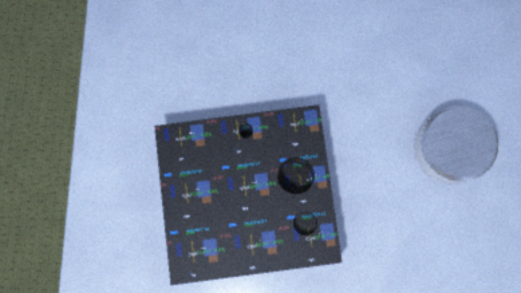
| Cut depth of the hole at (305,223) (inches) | 0.7 |
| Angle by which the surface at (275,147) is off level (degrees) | 0 |
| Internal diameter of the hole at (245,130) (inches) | 0.6 |
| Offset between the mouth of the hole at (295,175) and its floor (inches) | 1.5 |
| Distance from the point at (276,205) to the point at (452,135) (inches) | 8.2 |
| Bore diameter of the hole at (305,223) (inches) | 1.0 |
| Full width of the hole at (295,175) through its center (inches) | 1.6 |
